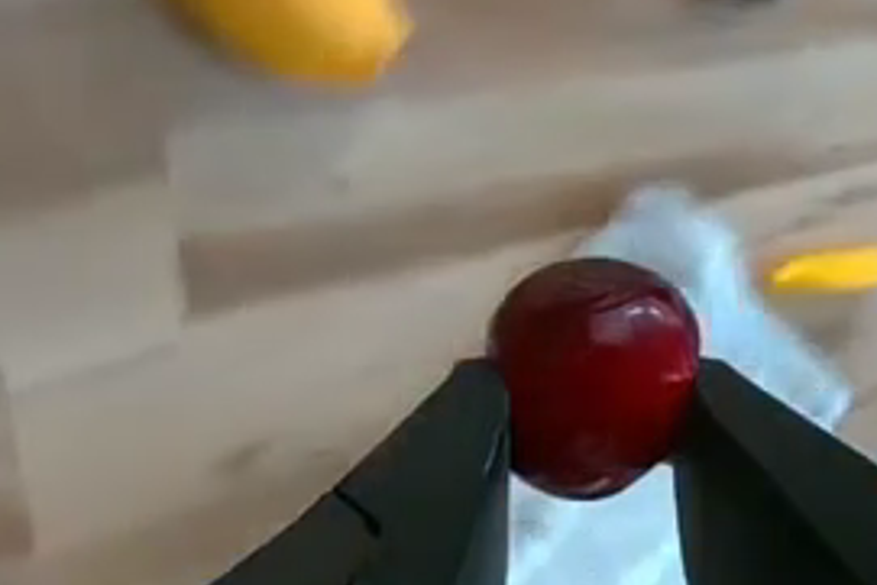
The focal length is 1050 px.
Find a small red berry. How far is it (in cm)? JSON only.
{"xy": [597, 360], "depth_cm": 9.6}
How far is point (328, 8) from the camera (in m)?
0.216
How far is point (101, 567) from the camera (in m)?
0.241
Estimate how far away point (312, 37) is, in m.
0.217
